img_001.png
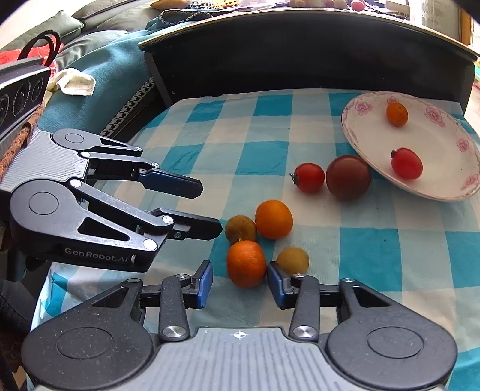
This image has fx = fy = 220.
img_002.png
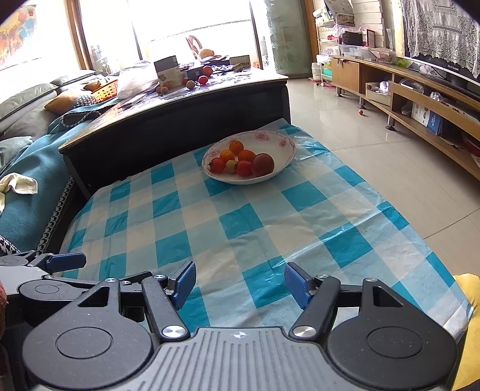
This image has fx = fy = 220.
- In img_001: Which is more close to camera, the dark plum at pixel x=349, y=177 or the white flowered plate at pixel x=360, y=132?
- the dark plum
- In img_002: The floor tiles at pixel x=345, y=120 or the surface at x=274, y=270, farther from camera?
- the floor tiles at pixel x=345, y=120
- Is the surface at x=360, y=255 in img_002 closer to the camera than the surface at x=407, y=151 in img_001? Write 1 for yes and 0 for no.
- 0
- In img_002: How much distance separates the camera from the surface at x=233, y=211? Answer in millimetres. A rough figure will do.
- 358 millimeters
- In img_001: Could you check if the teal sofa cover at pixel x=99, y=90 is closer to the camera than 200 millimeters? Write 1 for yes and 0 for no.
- 0
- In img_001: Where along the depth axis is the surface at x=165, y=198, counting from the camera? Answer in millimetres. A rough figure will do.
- 249 millimeters
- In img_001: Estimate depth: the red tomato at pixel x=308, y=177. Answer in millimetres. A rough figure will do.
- 194 millimeters
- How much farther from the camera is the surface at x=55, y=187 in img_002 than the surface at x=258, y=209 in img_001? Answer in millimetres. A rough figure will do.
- 254 millimeters
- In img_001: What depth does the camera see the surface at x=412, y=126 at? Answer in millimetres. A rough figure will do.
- 205 millimeters
